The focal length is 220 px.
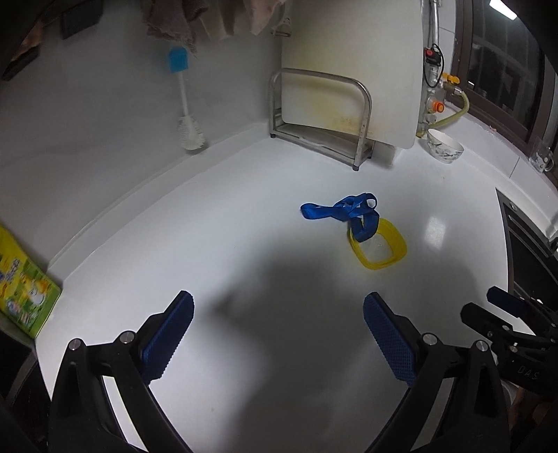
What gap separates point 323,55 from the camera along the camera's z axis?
0.897ft

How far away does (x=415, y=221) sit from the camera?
290 mm

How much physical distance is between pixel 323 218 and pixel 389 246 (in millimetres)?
100

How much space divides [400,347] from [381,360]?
0.14 meters

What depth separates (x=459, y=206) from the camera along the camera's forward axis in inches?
12.43

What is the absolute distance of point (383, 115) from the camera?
0.912ft

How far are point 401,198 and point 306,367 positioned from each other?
0.30 meters

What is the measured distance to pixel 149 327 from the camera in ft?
0.23

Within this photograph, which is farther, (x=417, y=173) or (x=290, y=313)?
(x=417, y=173)

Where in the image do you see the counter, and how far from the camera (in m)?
(243,216), 0.295 m

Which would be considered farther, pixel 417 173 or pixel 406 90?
pixel 417 173

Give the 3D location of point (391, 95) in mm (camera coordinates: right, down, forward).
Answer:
(177, -218, 250)

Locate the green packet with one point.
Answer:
(24, 292)

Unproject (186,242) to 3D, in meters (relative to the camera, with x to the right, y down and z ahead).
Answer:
(-0.124, 0.012, 0.267)

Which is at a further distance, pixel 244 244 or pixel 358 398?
pixel 244 244

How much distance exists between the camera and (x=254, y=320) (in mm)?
203

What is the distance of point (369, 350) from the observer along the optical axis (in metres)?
0.18

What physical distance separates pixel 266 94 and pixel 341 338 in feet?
1.50

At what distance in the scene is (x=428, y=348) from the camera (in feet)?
0.19
